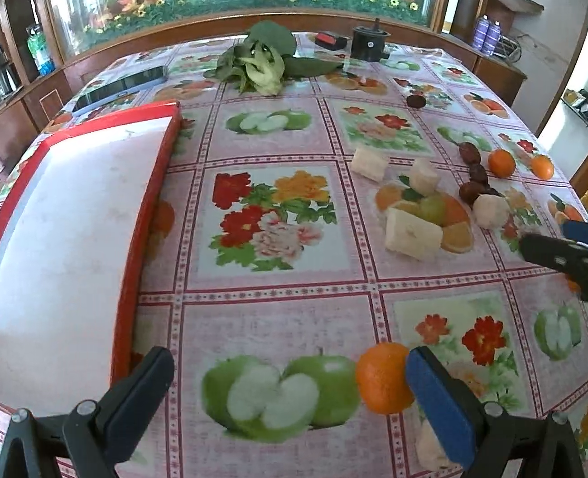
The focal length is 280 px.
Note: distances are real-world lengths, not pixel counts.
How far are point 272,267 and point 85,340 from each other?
0.134 meters

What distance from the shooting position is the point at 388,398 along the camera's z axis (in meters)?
0.106

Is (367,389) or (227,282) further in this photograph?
(227,282)

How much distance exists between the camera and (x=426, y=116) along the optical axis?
30.7 cm

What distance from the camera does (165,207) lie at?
0.200 metres

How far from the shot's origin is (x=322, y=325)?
15.2 centimetres

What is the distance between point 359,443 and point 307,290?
95 mm

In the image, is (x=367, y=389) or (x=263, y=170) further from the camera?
(x=263, y=170)

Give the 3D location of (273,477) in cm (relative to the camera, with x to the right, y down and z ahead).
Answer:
(-1.0, 11.8, 10.1)

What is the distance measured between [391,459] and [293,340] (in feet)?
0.292

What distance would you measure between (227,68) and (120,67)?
1.041 feet

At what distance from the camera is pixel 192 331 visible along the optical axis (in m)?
0.146

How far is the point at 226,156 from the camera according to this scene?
233 mm

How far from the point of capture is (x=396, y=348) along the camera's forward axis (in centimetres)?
12.0

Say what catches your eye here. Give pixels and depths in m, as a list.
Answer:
- pale banana chunk (429, 447): 0.107 m
- dark tablet (126, 85): 0.338 m
- small orange (384, 377): 0.110 m
- black pot (369, 44): 0.391 m
- red tray (144, 210): 0.162 m

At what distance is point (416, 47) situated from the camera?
0.505 metres

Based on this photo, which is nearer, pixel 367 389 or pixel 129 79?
pixel 367 389

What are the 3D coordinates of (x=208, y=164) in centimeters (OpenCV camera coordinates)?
(-7.3, -6.6, 22.8)
